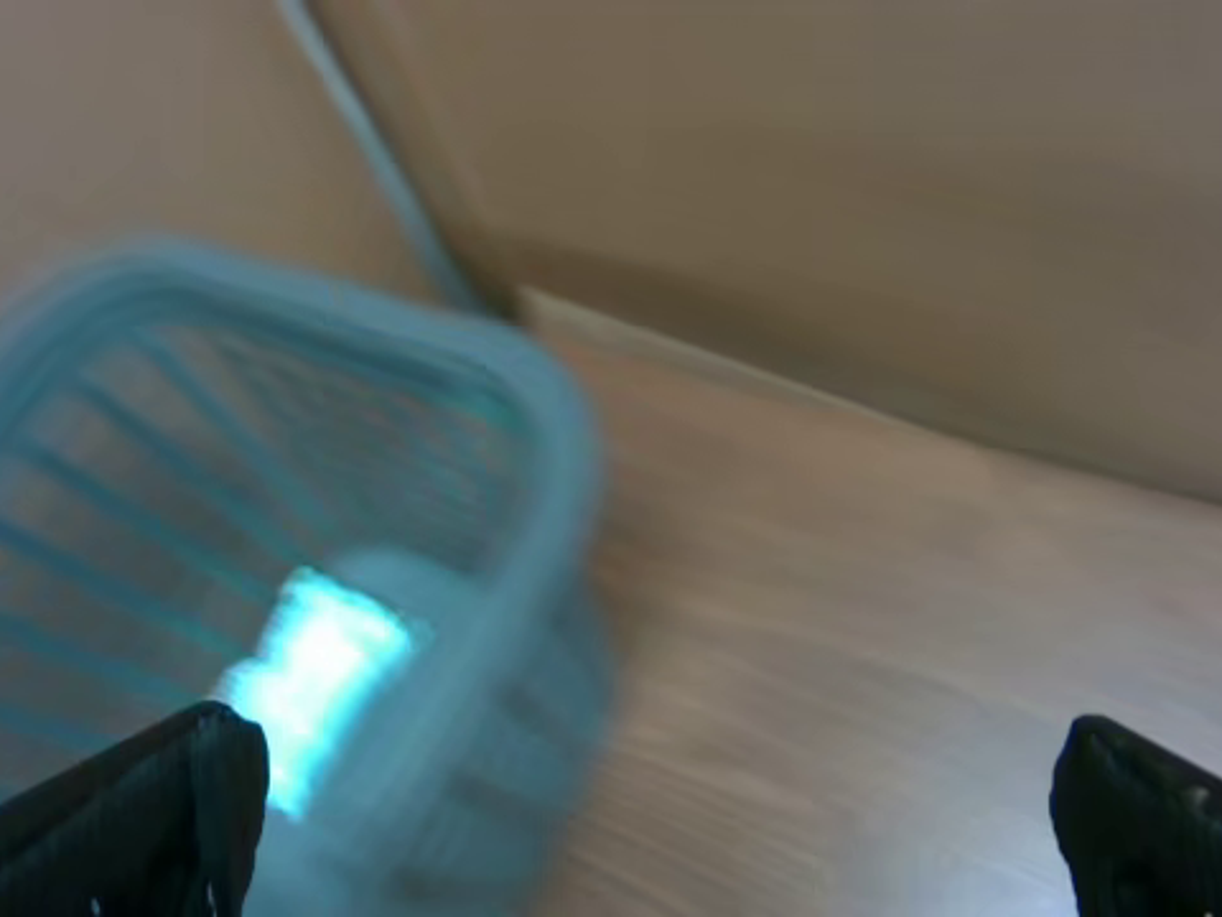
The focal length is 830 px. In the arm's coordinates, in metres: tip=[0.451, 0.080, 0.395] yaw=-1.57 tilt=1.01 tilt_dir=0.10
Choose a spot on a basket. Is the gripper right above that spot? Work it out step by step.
Basket: at (520, 436)
Spot straight below the gripper: (762, 916)
Offset right in the picture ≈ -0.085 m
Offset up in the picture ≈ 0.173 m
Picture right, in the arm's axes = (cos(yaw), sin(yaw)) = (cos(-1.57), sin(-1.57)) = (0.001, -1.000)
Picture up, in the arm's axes = (-sin(yaw), cos(yaw)) = (1.000, 0.001)
Move = offset right × picture right + offset up × picture up = -0.085 × (0.001, -1.000) + 0.173 × (1.000, 0.001) = (0.173, 0.085) m
Goal = tip + move = (0.451, 0.080) + (0.173, 0.085) = (0.624, 0.165) m
Distance to move = √(0.173² + 0.085²) = 0.193 m
Lined up (within 0.02 m)? 0.193 ≥ 0.02, so no
